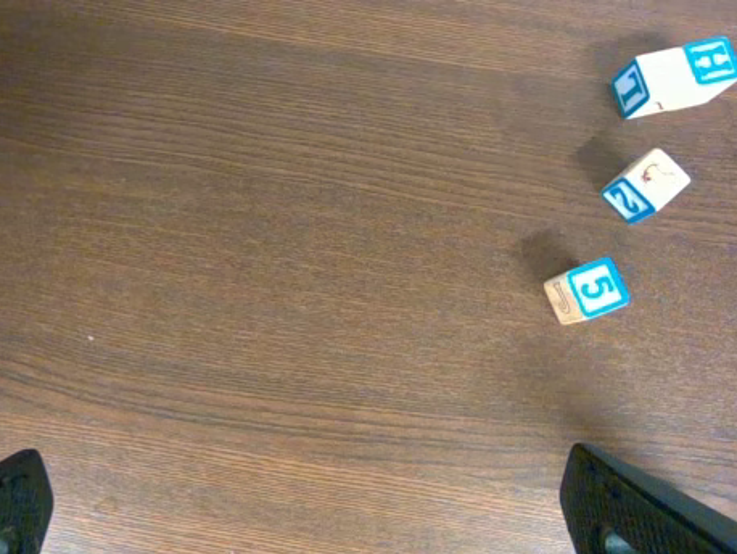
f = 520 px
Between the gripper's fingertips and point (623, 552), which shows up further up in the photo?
the gripper's fingertips
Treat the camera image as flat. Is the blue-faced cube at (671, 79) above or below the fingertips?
above
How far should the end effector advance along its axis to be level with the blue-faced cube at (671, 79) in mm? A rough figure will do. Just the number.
287
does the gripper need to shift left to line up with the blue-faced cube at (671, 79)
no
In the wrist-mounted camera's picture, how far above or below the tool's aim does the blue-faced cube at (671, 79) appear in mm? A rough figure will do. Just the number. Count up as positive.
48
